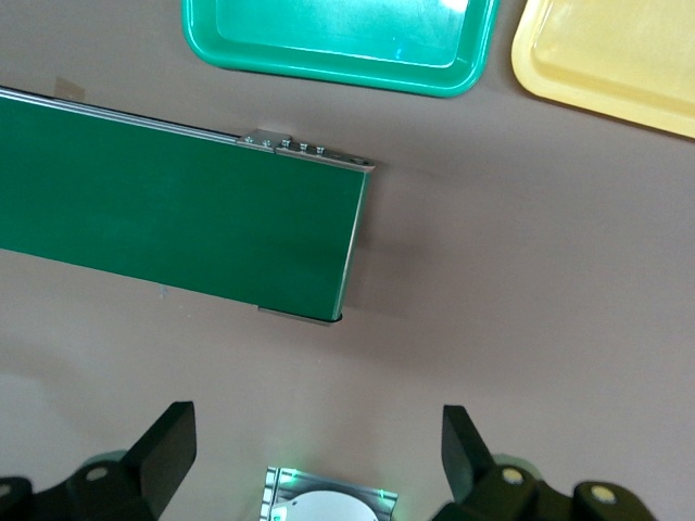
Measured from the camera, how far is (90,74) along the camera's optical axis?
399 mm

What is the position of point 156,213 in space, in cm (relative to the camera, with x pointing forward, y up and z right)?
(37.6, 4.4, -17.4)

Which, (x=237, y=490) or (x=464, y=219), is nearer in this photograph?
(x=464, y=219)

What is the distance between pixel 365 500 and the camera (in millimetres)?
629

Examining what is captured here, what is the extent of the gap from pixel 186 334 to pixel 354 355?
213 millimetres

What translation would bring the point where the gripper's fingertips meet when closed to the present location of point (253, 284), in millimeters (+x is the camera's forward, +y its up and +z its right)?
(236, 38, -81)

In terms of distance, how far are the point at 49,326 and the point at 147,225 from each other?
289mm

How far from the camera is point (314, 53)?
14.36 inches

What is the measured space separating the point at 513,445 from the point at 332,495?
264mm

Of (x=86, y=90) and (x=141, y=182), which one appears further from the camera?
(x=86, y=90)

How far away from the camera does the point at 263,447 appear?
23.75 inches

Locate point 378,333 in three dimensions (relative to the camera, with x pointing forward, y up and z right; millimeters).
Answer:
(493, -84, 33)

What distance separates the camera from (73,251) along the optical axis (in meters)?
0.404

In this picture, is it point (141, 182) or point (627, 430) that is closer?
point (141, 182)

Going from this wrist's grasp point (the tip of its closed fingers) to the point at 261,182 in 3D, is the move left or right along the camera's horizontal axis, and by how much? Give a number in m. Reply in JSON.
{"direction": "left", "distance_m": 0.064}

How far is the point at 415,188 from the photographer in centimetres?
41.2

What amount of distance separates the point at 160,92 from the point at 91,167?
0.098 m

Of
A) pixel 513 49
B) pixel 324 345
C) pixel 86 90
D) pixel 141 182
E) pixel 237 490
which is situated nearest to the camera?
pixel 513 49

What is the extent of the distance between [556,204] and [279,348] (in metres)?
0.349

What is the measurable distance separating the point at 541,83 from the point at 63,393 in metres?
0.708

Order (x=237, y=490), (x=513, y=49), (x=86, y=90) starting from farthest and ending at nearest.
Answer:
(x=237, y=490), (x=86, y=90), (x=513, y=49)

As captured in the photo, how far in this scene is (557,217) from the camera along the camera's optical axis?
409 mm

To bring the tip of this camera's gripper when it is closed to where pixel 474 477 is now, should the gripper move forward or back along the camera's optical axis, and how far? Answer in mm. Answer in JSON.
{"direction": "back", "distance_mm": 50}

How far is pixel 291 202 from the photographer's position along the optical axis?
359mm

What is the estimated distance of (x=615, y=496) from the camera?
0.094 metres

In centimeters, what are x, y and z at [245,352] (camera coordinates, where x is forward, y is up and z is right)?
(52.9, -11.3, -13.1)

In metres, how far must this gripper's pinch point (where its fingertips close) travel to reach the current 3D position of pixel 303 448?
0.481
